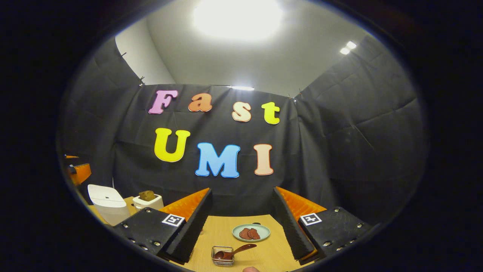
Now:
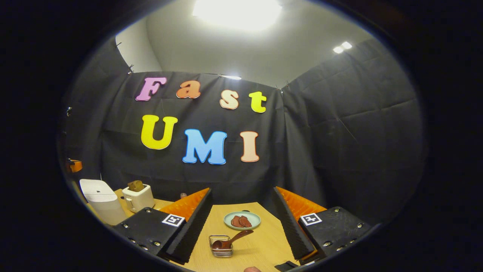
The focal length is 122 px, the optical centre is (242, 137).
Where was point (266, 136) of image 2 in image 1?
[281, 148]
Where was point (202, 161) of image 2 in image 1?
[215, 174]
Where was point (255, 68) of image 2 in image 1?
[267, 78]
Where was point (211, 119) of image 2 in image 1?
[224, 132]
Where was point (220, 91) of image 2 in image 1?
[232, 103]
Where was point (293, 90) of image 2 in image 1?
[306, 98]
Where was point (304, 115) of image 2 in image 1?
[319, 124]
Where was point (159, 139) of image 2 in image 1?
[172, 152]
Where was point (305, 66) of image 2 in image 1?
[315, 72]
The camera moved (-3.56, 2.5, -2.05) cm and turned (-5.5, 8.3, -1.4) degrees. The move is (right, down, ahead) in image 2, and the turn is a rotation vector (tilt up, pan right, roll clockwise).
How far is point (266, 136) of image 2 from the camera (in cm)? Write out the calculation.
Match in image 1: (281, 148)
Lens distortion: small
With the camera's turn undone = (281, 148) rotated by (5.5, -8.3, 1.4) degrees = (262, 137)
Shift in x = 262 − 266 = -4 px, too small to triangulate
Depth by eye ≈ 115.2 cm
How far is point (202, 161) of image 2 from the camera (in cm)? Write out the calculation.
Match in image 1: (215, 174)
Lens distortion: too large to triangulate
Depth by eye ≈ 94.3 cm
